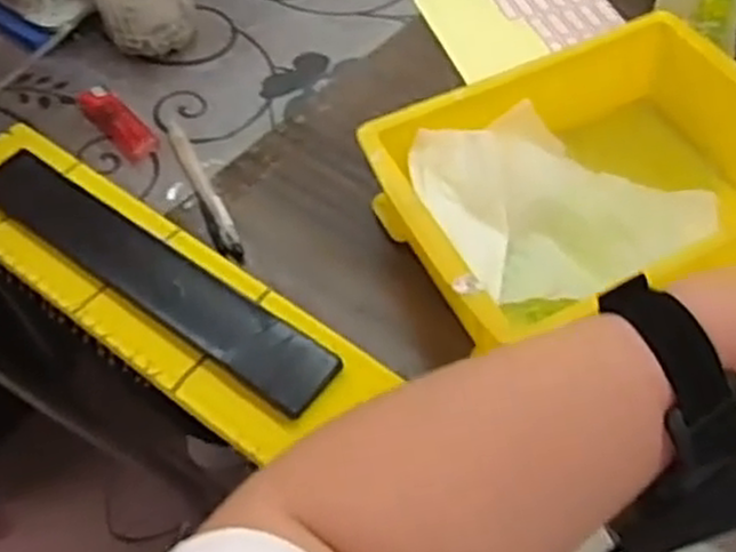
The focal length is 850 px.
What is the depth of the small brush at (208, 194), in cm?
57.6
